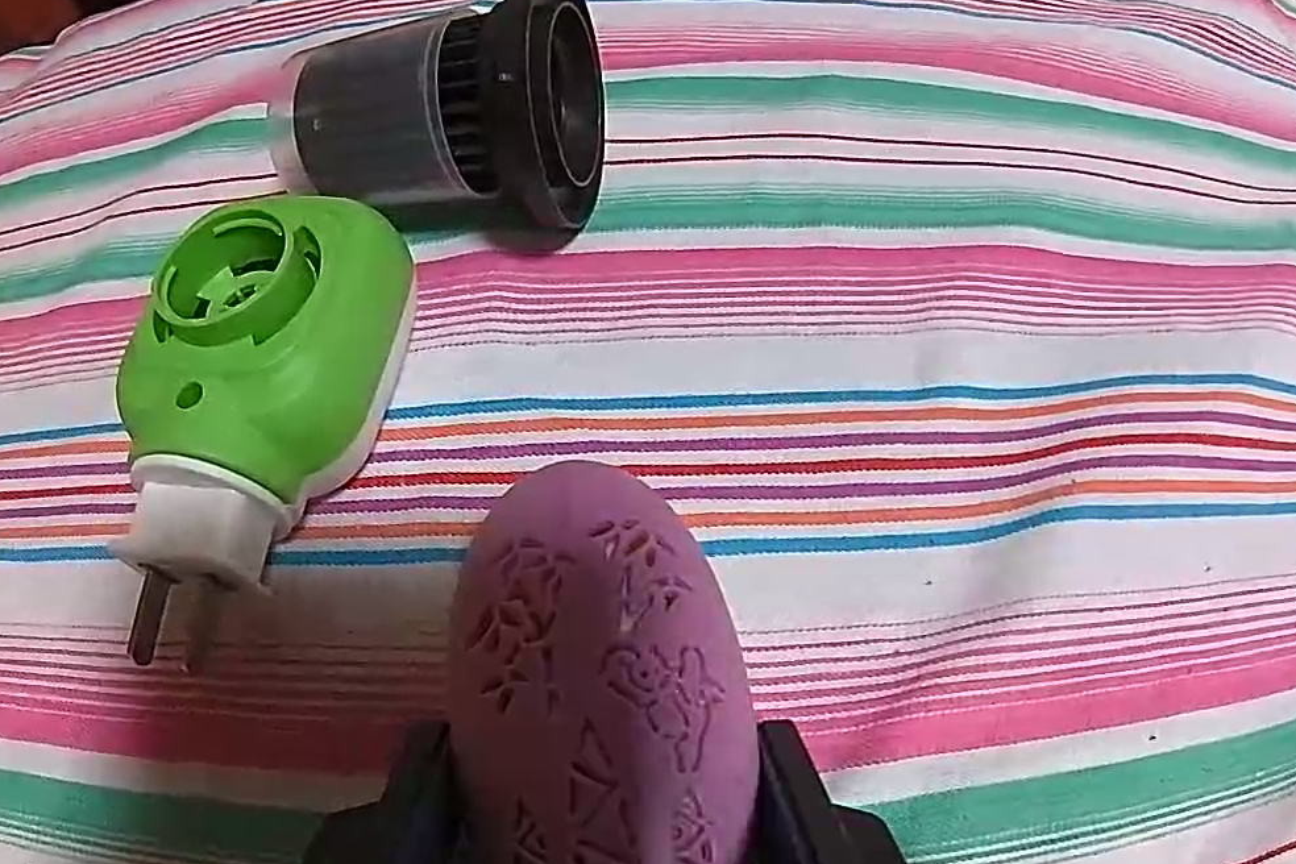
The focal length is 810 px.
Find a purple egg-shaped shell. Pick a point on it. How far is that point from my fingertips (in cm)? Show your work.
Where the fingertips would meet: at (609, 746), depth: about 12.9 cm
Purple egg-shaped shell: at (594, 689), depth: about 10.5 cm
Ahead = object depth - fingertip depth = 10.5 - 12.9 = -2.4 cm
Right of the fingertips: about -0.2 cm
Down from the fingertips: about -1.5 cm
Straight-line distance = sqrt(ahead^2 + right^2 + down^2) = sqrt((-2.4)^2 + (-0.2)^2 + (-1.5)^2) = 2.8 cm
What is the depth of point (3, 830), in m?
0.120
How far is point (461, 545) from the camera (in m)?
0.143
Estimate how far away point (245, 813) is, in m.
0.123
